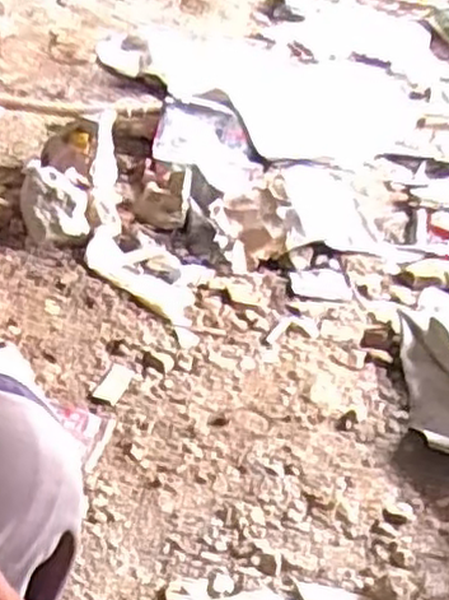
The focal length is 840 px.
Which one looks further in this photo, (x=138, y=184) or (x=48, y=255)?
(x=138, y=184)

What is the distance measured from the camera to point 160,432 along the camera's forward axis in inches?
38.07

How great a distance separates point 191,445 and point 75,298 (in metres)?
0.319

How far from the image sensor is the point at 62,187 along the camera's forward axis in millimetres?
1261

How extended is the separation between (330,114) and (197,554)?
3.912 ft

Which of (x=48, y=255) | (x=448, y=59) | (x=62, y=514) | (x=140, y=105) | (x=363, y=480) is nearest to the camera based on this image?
(x=62, y=514)

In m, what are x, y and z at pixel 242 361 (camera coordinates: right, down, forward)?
(0.022, 0.082, 1.116)

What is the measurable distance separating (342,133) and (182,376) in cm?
84.3

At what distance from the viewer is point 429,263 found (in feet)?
4.616

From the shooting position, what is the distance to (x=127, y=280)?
123.1 centimetres

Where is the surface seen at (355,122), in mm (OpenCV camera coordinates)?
(261, -355, 1792)

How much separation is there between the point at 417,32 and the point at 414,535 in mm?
1561

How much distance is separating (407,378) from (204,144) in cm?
68.7

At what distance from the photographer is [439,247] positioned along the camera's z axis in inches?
57.39

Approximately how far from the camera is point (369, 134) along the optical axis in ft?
5.730

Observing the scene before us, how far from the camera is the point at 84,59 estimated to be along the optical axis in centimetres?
183.4

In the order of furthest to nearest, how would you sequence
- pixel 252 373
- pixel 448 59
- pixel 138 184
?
pixel 448 59, pixel 138 184, pixel 252 373

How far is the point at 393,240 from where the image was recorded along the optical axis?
58.13 inches

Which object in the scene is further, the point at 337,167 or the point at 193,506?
the point at 337,167

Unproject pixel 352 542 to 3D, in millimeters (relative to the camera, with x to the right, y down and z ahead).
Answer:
(133, 253, 876)

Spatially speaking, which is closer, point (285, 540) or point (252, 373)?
point (285, 540)

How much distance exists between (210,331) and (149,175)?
0.438 metres

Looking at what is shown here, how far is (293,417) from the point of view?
40.50 inches
